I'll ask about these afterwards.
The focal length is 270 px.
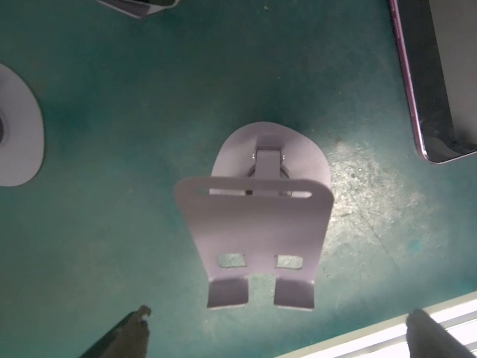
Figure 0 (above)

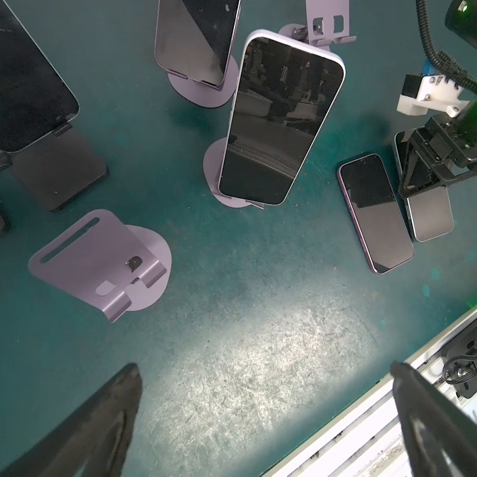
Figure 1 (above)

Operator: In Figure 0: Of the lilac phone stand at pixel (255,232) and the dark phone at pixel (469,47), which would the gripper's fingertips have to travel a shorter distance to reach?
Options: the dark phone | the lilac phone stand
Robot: the lilac phone stand
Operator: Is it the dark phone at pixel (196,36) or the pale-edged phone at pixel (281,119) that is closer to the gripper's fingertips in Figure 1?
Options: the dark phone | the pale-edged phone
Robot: the pale-edged phone
